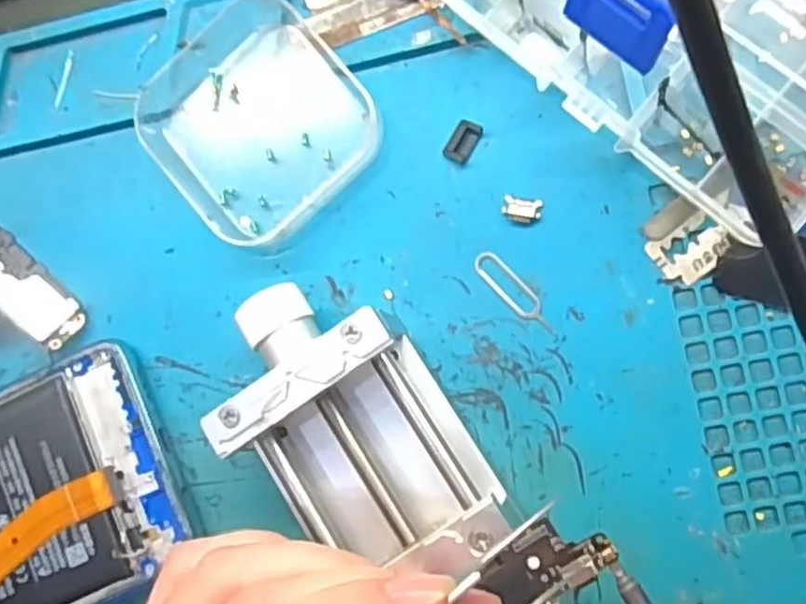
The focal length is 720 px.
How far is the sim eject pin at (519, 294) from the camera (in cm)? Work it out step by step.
Edge pixels: (476, 257), (555, 334)
Actual span ≈ 3.3 cm
Span in pixels = sqrt((555 - 476)^2 + (334 - 257)^2) = 110 px
Depth = focal length * actual span / span in pixels = 720 * 3.3 / 110 = 21.6 cm
